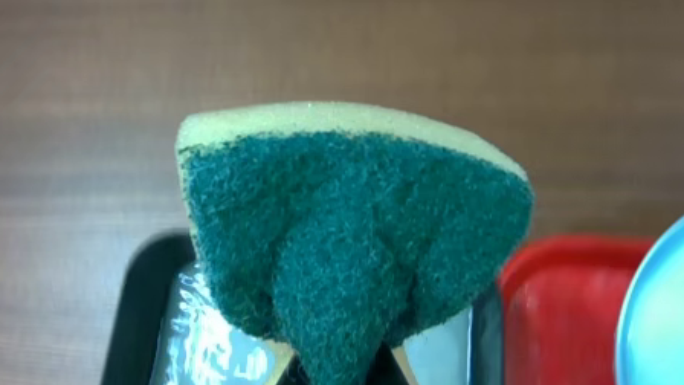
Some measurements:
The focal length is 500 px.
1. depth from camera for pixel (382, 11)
I'd estimate 35.5 centimeters.
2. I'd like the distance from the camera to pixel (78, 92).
About 34.9 centimeters.
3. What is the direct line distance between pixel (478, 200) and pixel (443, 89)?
Looks like 26.6 centimeters.
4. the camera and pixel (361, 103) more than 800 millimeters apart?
no
